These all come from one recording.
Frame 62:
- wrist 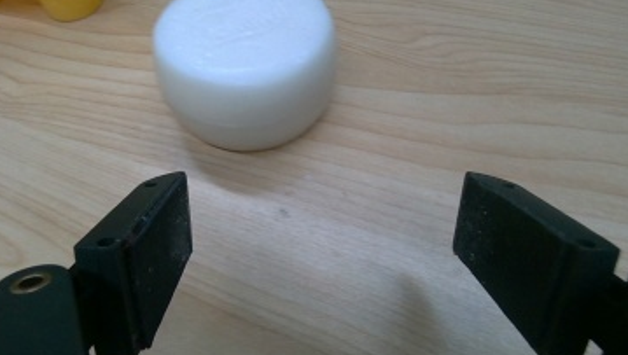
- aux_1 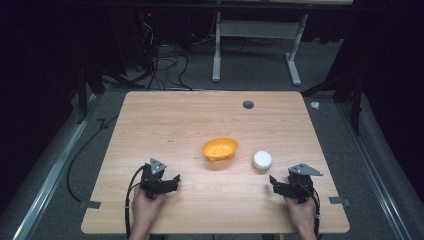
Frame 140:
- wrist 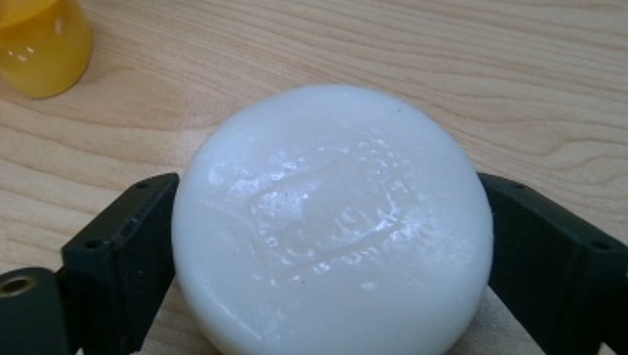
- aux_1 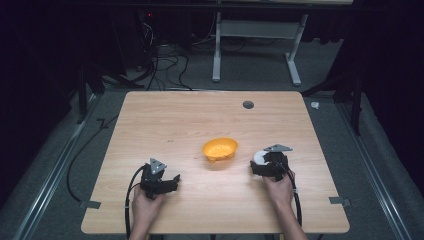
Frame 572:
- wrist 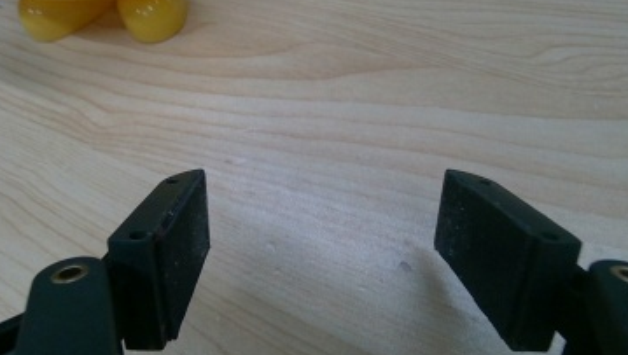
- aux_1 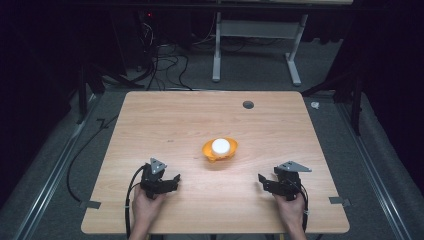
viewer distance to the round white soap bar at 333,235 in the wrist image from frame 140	7 centimetres
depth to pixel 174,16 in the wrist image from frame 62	13 centimetres
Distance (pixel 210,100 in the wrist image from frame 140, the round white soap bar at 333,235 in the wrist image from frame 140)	8 centimetres
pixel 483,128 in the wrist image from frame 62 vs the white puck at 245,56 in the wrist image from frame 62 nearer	the white puck at 245,56 in the wrist image from frame 62
